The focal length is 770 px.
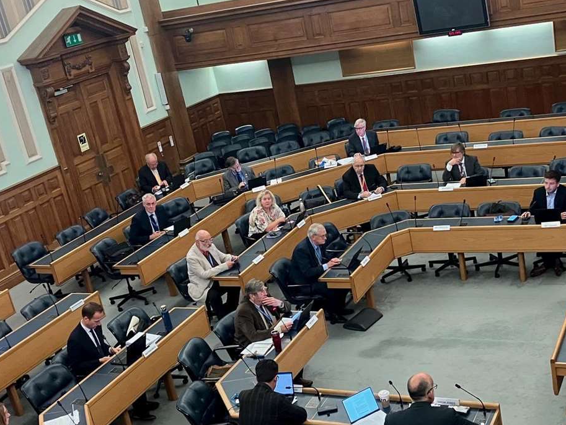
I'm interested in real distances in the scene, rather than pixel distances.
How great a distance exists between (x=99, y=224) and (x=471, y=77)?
7.53 metres

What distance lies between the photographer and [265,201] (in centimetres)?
982

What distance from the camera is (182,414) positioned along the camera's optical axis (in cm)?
648

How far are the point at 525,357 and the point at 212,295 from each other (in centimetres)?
359

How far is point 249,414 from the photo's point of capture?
5.30 meters

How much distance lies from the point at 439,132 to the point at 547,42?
291cm

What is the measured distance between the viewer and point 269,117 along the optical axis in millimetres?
17082

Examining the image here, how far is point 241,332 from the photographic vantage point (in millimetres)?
7063

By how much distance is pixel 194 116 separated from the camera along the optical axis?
54.4 ft

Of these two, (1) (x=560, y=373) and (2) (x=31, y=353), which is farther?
(2) (x=31, y=353)

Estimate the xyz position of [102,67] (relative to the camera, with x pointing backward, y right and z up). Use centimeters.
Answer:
(-1398, -317, 254)

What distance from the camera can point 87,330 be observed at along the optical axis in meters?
7.29

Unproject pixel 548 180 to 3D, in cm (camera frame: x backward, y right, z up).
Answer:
(-832, 292, 35)

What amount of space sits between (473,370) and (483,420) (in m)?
1.74

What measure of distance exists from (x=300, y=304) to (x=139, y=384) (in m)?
2.17

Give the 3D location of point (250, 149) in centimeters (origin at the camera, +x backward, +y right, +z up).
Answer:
(-1394, -58, 113)

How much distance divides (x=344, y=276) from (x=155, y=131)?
8.23 metres

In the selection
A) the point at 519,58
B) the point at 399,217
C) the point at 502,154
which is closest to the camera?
the point at 399,217

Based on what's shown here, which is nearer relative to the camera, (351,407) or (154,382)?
(351,407)

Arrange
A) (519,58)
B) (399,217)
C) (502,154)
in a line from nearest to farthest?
1. (399,217)
2. (502,154)
3. (519,58)

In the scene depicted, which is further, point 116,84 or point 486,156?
point 116,84

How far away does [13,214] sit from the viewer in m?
12.0

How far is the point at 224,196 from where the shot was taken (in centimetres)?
1143
